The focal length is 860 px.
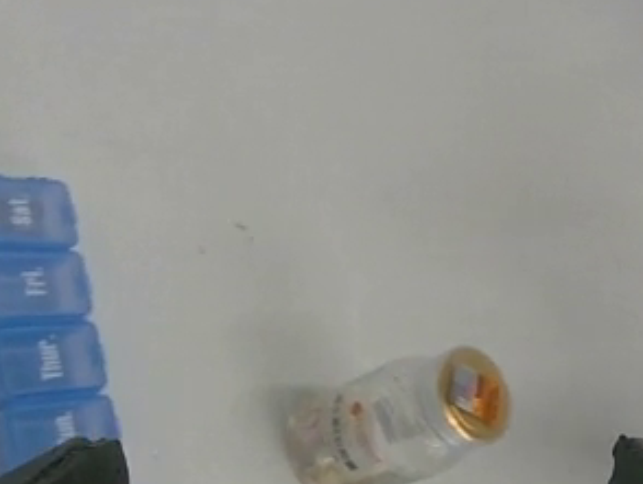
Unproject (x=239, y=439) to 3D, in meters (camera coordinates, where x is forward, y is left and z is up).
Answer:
(0.364, 0.035, -0.085)

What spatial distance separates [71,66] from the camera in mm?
393

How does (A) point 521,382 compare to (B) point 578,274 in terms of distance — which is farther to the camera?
(B) point 578,274

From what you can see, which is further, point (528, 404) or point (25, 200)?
point (528, 404)

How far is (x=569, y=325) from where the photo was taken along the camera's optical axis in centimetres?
54.6

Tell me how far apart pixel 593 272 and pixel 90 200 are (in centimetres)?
36.0

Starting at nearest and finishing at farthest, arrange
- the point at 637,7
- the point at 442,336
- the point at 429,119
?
1. the point at 442,336
2. the point at 429,119
3. the point at 637,7

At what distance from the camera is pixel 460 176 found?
53.6cm

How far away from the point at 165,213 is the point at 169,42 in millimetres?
94

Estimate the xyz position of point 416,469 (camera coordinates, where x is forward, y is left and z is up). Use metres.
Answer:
(0.334, -0.038, -0.091)

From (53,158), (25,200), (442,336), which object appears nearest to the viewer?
(25,200)

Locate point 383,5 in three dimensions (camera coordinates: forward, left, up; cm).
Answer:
(55.9, -4.0, 14.7)

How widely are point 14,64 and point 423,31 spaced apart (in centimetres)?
28.6

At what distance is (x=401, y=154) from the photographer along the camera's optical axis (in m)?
0.51

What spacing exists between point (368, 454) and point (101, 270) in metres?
0.13

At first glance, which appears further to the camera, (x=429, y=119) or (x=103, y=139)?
(x=429, y=119)

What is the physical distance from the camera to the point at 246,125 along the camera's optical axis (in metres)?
0.44

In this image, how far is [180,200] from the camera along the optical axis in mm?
399

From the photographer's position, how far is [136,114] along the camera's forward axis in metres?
0.40

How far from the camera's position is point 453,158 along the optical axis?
1.771 ft

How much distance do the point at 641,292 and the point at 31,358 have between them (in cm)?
46.0

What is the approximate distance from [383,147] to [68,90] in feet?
0.61

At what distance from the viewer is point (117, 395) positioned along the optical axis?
1.112 feet
